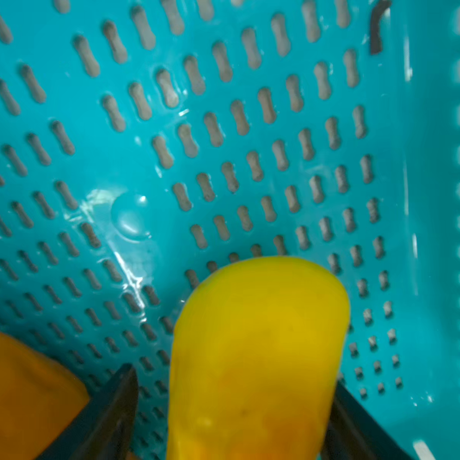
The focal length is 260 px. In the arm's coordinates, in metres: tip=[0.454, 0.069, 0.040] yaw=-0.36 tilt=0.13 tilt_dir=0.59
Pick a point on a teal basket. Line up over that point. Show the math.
Teal basket: pixel (111, 147)
Where the gripper would land: (225, 335)
Offset right in the image ≈ -0.038 m
Offset up in the image ≈ 0.075 m
Image right, in the arm's axes = (cos(yaw), sin(yaw)) = (cos(-0.36), sin(-0.36)) = (0.936, -0.352)
Image up, in the arm's axes = (-sin(yaw), cos(yaw)) = (0.352, 0.936)
Move = offset right · image right + offset up · image up = -0.038 · (0.936, -0.352) + 0.075 · (0.352, 0.936) = (-0.009, 0.084) m
Goal = tip + move = (0.454, 0.069) + (-0.009, 0.084) = (0.445, 0.153) m
Distance to move = √((-0.009)² + 0.084²) = 0.084 m
Lined up before moving (within 0.02 m)? 0.084 ≥ 0.02, so no
